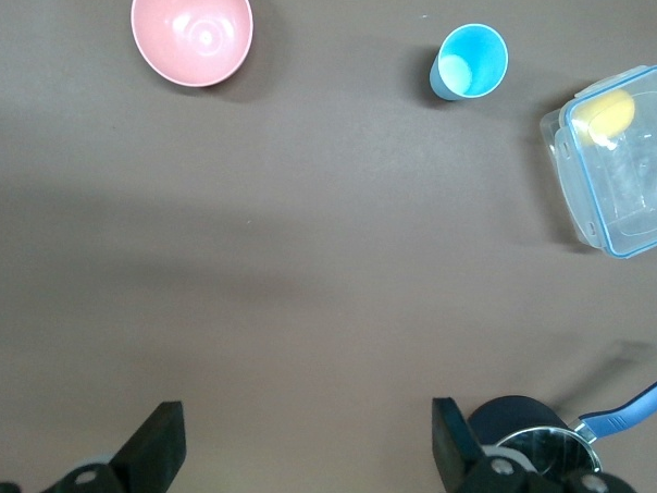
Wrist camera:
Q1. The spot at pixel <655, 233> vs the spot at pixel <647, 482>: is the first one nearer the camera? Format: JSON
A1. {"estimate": true}

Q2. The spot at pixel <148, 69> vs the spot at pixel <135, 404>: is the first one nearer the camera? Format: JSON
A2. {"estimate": true}

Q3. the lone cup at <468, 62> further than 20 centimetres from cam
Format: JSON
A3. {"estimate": true}

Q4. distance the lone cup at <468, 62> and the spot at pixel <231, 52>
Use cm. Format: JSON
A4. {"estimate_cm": 29.0}

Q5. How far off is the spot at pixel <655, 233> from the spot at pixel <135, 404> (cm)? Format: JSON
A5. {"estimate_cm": 73.2}

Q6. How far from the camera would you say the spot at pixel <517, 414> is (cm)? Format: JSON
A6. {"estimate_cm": 55.8}

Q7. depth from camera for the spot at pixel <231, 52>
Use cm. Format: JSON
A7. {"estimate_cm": 51.0}

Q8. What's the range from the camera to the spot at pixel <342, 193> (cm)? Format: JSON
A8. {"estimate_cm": 55.4}

